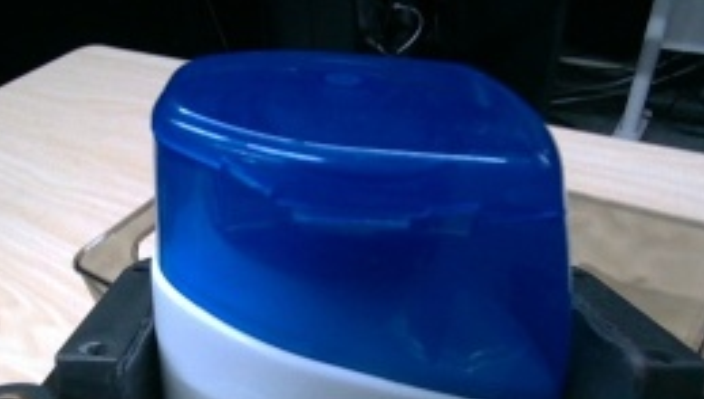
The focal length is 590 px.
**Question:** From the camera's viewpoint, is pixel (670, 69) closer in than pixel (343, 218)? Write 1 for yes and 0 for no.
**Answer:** 0

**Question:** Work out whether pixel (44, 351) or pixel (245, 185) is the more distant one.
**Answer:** The more distant is pixel (44, 351).

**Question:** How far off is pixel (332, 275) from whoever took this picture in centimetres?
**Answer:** 6.4 cm from the camera.

